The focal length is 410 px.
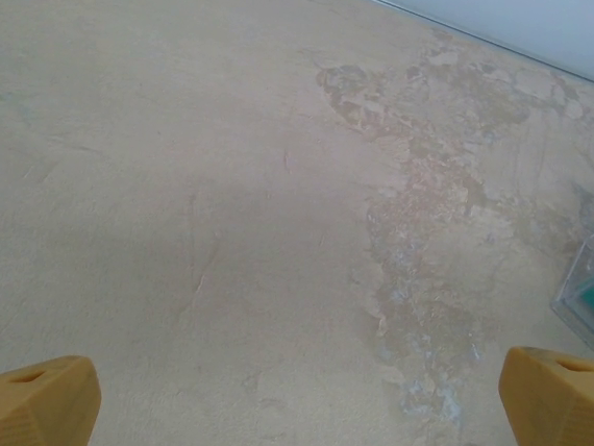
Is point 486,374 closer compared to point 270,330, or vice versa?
point 270,330

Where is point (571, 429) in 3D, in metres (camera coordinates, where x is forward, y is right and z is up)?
(0.071, 0.048, -0.036)

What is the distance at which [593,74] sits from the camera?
0.584m

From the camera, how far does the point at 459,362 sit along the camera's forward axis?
262mm

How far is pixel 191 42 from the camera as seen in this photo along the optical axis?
1.044 ft

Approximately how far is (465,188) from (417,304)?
0.417 ft

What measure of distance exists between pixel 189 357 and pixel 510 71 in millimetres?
469

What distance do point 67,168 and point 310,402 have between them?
7.57 inches

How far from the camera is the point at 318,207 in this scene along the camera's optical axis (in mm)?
283

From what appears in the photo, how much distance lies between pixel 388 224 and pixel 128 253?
176 mm

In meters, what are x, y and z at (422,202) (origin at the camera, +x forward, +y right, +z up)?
(0.319, 0.098, 0.016)

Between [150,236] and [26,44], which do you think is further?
[26,44]

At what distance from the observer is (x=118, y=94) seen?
0.271 metres

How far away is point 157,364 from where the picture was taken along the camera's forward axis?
202 millimetres

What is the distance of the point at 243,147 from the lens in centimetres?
28.6

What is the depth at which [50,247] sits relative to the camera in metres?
0.211

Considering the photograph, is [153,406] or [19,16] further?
[19,16]

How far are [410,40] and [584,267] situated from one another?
0.275 meters

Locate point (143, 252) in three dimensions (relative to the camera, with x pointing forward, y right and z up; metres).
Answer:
(0.226, -0.086, -0.017)

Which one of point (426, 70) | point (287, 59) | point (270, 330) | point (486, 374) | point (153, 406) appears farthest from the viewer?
point (426, 70)

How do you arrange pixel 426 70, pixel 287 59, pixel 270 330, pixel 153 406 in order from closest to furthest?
pixel 153 406
pixel 270 330
pixel 287 59
pixel 426 70

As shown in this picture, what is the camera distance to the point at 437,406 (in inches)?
9.54

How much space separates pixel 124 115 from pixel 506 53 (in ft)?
1.473
